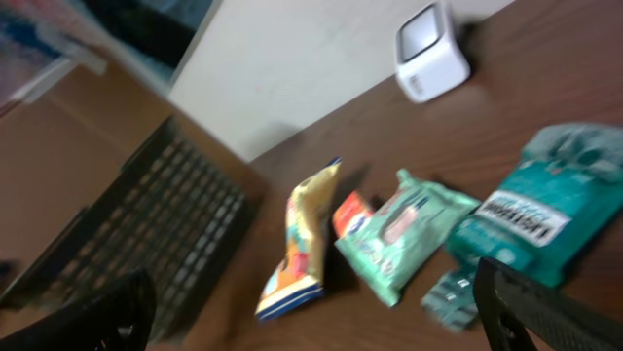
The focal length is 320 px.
Answer with one object name: which is closer to the gripper's fingertips, the snack packet located at (293, 288) or the white barcode label?
The white barcode label.
Does the green wipes packet located at (385, 250) show up to the left of the hand in the frame?
No.
Along the gripper's pointing axis, does a displacement of 4.3 in leave the fingertips short of the plane level with the green wipes packet located at (385, 250)?
Yes.
